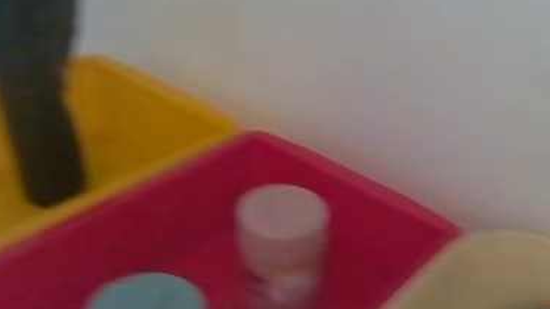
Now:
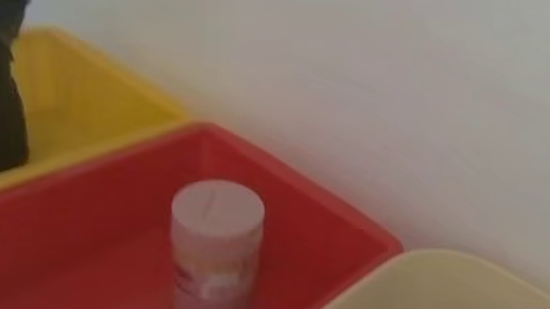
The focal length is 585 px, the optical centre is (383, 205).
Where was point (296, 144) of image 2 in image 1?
[344, 141]
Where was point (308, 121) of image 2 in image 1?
[354, 118]
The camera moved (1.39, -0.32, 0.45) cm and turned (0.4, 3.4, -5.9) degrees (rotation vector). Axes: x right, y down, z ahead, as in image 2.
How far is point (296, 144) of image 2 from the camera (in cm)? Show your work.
In image 1: (344, 141)
Lens distortion: small
Corrected for the turn = (344, 141) rotated by (-0.4, -3.4, 5.9) degrees = (316, 139)
Shift in x = 316 - 296 = 20 px
Pixels from centre = 316 - 383 = -67 px
Depth = (focal length · move right - pixels from centre · move ahead) / shift = (585 · 1.39 - (-67) · 0.45) / 20 = (813.15 - (-30.15)) / 20 = 843.3 / 20 = 42.2 cm
